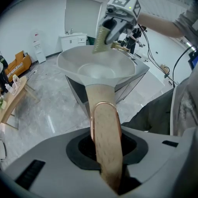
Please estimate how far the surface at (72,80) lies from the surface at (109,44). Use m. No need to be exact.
0.22 metres
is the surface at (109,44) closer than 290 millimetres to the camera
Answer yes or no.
yes
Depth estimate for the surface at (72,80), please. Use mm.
267 millimetres
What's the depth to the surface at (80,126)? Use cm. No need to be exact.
87 centimetres
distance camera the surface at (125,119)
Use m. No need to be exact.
0.99 metres
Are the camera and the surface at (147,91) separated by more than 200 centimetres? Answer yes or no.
no
